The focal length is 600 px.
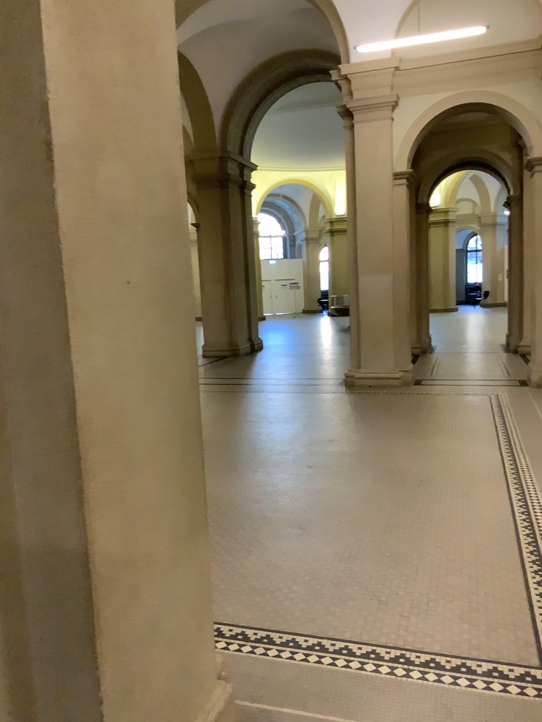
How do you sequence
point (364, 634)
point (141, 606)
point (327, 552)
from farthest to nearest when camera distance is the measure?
point (327, 552)
point (364, 634)
point (141, 606)

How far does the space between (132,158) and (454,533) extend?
122 inches

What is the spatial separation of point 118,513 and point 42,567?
210 millimetres

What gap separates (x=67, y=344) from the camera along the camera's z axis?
52.9 inches

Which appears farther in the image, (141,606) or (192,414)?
(192,414)

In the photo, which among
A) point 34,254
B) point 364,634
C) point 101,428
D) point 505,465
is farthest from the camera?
point 505,465

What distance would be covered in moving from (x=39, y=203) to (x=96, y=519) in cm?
74

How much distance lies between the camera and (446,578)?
3195 mm

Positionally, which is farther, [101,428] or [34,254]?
[101,428]

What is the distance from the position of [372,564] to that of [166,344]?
2.23 meters

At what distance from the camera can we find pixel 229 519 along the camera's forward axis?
4.16 m

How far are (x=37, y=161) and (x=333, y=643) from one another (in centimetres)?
234

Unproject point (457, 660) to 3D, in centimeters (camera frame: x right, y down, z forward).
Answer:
(79, 129, 252)

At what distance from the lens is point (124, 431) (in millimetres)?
1548

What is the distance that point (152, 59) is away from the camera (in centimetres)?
166

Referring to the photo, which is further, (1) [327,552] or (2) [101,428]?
(1) [327,552]

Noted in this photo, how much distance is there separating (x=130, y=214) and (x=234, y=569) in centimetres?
244

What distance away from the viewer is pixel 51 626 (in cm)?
145

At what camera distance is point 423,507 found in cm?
418

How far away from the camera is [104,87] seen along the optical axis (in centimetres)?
147

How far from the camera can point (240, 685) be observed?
8.02ft

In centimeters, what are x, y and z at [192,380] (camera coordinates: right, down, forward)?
(-25, 9, 193)

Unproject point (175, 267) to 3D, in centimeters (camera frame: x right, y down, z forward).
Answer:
(-27, -25, 174)
